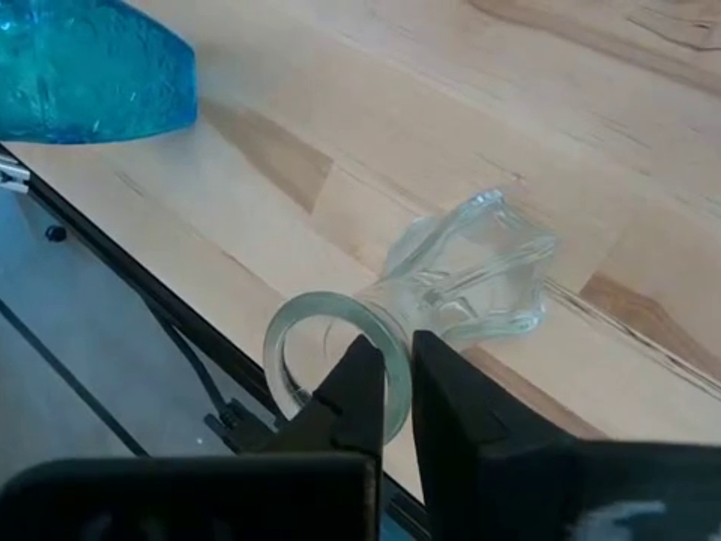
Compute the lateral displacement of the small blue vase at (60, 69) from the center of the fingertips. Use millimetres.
131 millimetres left

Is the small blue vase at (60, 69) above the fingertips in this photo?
Yes

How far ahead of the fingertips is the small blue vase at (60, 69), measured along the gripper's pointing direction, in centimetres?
About 12.0 centimetres

